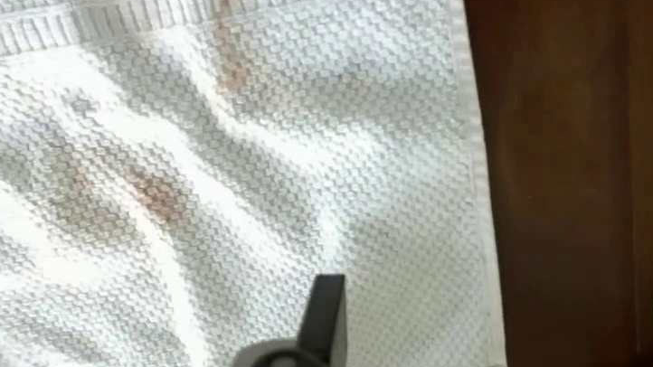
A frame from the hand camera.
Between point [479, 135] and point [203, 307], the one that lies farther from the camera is point [203, 307].
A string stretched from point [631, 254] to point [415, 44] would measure 14.2 centimeters.
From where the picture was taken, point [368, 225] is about 30.4 centimeters away.
